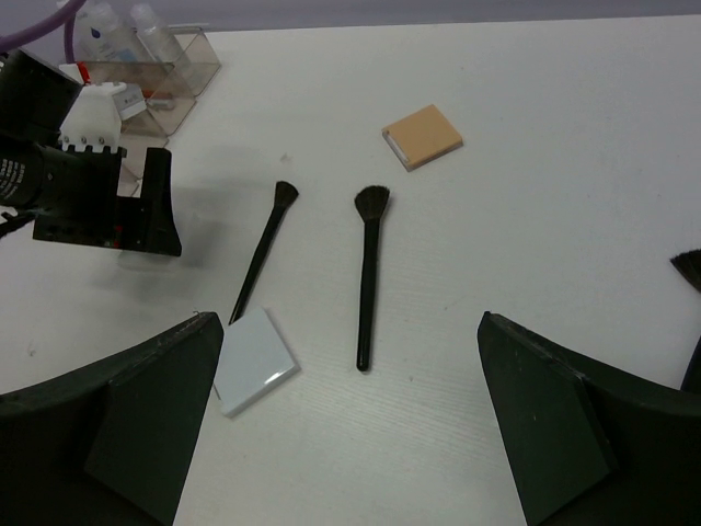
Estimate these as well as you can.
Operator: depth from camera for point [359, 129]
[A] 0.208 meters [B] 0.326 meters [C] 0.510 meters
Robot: C
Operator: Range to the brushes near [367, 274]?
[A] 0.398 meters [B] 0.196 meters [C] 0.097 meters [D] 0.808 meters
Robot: A
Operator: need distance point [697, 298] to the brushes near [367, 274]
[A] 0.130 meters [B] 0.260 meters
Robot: B
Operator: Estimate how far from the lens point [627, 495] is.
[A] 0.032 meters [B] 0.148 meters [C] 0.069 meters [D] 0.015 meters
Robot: C
